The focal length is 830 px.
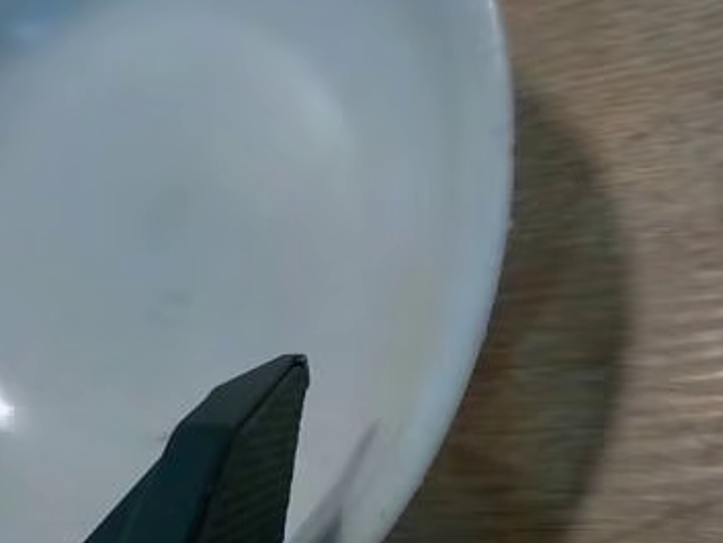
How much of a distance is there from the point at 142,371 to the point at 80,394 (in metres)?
0.014

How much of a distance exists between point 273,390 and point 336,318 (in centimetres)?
4.5

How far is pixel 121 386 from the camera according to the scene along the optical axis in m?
0.159

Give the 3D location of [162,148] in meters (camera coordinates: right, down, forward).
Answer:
(-0.038, -0.024, 0.168)

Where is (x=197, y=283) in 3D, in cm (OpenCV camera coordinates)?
(-2.9, 0.2, 15.7)

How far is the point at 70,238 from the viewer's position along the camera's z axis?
17.3 centimetres

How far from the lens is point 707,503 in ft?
0.405

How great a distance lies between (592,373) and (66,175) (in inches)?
4.36

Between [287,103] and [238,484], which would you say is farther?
[287,103]

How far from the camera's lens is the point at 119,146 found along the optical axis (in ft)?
0.565

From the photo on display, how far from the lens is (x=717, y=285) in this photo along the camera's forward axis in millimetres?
133

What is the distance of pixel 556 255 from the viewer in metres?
0.146

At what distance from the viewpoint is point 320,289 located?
0.145 metres

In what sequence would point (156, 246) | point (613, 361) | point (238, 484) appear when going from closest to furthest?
point (238, 484) → point (613, 361) → point (156, 246)

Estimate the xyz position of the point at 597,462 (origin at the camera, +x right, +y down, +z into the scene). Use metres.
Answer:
(0.038, 0.031, 0.133)

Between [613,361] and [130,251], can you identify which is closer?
[613,361]

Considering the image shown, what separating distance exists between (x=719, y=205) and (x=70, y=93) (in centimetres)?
12.9

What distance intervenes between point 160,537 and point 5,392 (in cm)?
10.7

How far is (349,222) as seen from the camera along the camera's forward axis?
14.4 centimetres

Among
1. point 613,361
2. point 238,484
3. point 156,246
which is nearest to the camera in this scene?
point 238,484

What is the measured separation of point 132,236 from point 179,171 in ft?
0.051

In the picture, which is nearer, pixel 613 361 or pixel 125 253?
pixel 613 361

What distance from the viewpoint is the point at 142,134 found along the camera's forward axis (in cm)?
17.0
